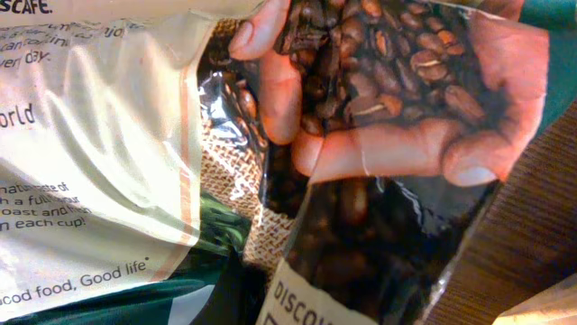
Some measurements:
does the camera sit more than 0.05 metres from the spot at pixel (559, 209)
yep
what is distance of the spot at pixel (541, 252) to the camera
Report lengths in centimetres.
Looks like 10.5 centimetres.
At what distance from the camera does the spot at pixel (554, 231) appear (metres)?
It's 0.103 metres away.
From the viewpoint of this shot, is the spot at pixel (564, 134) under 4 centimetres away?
nope
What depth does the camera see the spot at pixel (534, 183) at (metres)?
Close to 0.102 metres.
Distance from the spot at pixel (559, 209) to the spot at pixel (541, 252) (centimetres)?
Straight line: 1.7 centimetres.
